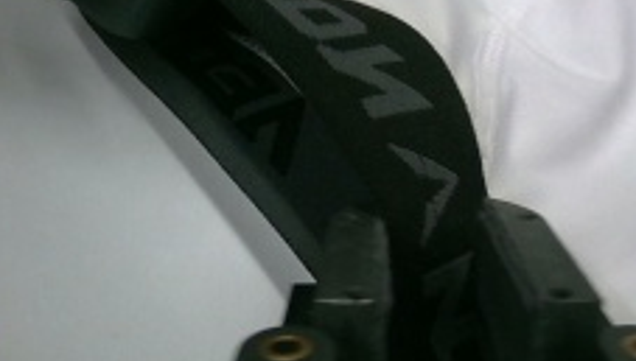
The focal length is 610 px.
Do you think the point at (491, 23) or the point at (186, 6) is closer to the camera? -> the point at (186, 6)
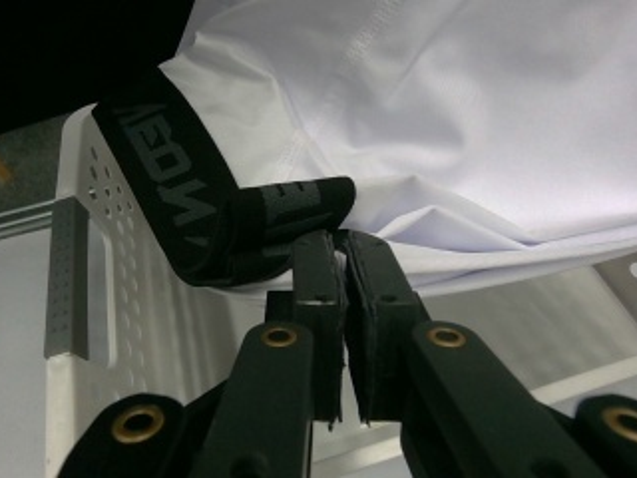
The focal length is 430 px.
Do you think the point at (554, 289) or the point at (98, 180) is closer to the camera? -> the point at (98, 180)
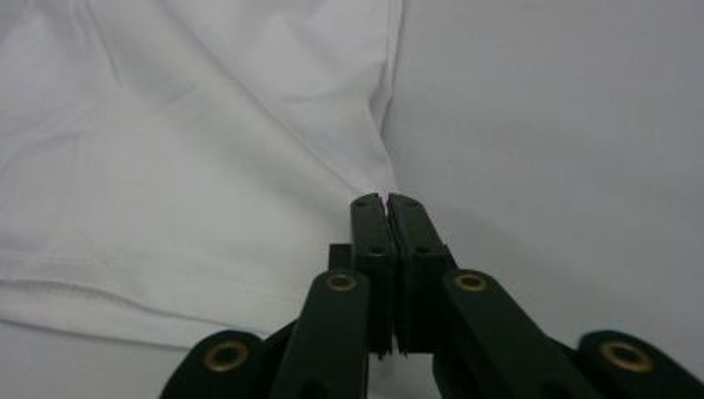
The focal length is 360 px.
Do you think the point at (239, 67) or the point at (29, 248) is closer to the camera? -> the point at (29, 248)
